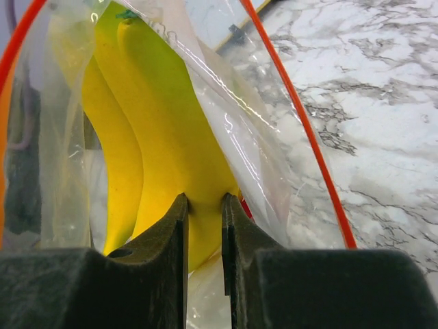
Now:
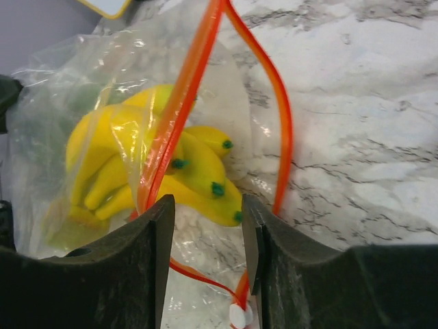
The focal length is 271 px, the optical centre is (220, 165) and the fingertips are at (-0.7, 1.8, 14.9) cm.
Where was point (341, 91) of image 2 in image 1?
[419, 155]
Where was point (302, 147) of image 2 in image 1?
[385, 190]
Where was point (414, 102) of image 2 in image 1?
out of view
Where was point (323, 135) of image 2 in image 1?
[403, 184]
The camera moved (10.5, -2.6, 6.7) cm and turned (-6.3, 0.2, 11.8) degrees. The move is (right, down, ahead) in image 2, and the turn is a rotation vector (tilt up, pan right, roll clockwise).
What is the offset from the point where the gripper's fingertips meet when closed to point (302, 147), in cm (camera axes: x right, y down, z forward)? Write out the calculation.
Same point in image 1: (385, 190)
Lens distortion: small
Corrected for the turn = (385, 190) rotated by (6.3, -0.2, -11.8) degrees = (383, 126)
Shift in x = 383 − 302 = 81 px
Pixels from centre = 383 − 220 = 163 px
Depth = (focal length × move right − pixels from centre × move ahead) ÷ shift = (271 × 10.5 − 163 × 6.7) ÷ 81 = (2845.5 − 1092.1) ÷ 81 = 1753.4 ÷ 81 = 21.6 cm
Right of the camera = (x − centre x) × depth ÷ focal length = (302 − 220) × 21.6 ÷ 271 = 6.5 cm
Down from the camera = (y − centre y) × depth ÷ focal length = (147 − 165) × 21.6 ÷ 271 = -1.4 cm
Offset = (right, down, depth) − fingertips = (6.5, -1.4, 21.6) − (-0.7, 1.8, 14.9) = (7.2, -3.2, 6.7) cm
Between the fingers? no
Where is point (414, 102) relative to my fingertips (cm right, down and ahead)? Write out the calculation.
Same point in image 1: out of view, so can't triangulate
Depth ≈ 17.4 cm
Right of the camera ≈ 12.7 cm
Down from the camera ≈ -4.1 cm
Offset = (right, down, depth) − fingertips = (12.7, -4.1, 17.4) − (-0.7, 1.8, 14.9) = (13.4, -5.9, 2.5) cm
Between the fingers? no
